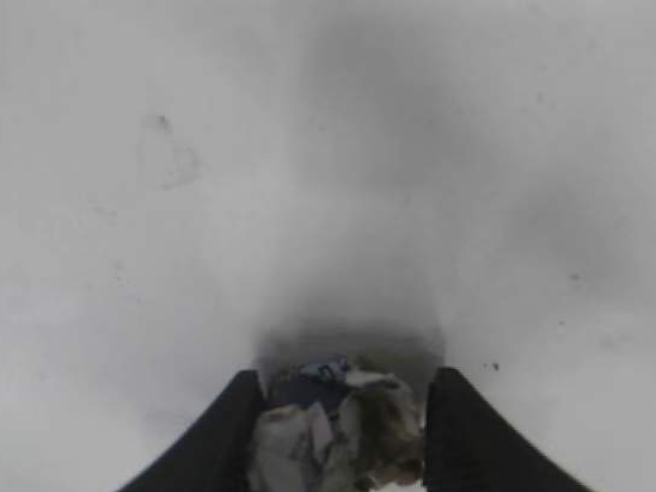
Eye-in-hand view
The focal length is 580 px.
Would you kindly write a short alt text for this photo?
A robot gripper around a crumpled item on a pale, speckled surface.
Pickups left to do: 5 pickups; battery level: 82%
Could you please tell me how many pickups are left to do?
There are 5 pickups left to do.
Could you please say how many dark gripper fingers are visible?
Two dark gripper fingers are visible.
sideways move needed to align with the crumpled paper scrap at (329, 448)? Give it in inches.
Left: 0.1 inches
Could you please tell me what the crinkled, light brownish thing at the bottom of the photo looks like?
A crumpled wrapper or paper
